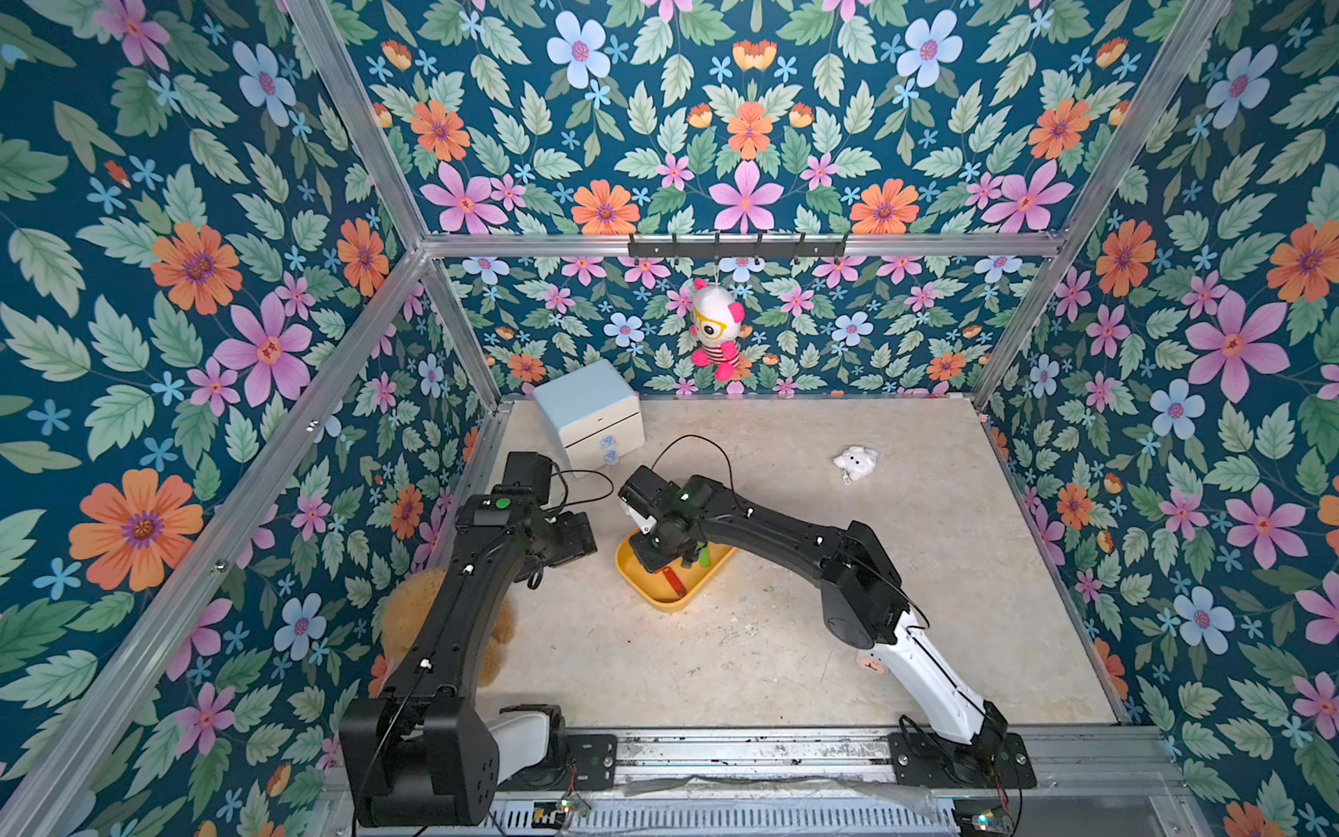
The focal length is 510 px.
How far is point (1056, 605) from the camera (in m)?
0.912
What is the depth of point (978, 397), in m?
1.234
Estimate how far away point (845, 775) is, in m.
0.743
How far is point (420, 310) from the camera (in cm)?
99.4
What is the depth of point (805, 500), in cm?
105.5
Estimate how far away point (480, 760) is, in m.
0.428
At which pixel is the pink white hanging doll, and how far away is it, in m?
(717, 316), 0.981 m
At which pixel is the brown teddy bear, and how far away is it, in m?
(409, 601), 0.701 m
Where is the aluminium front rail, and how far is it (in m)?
(671, 783), 0.731 m
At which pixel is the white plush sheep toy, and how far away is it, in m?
(857, 463), 1.063 m
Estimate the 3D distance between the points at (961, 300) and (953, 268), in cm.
8.4
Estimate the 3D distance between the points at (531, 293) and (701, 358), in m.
0.375
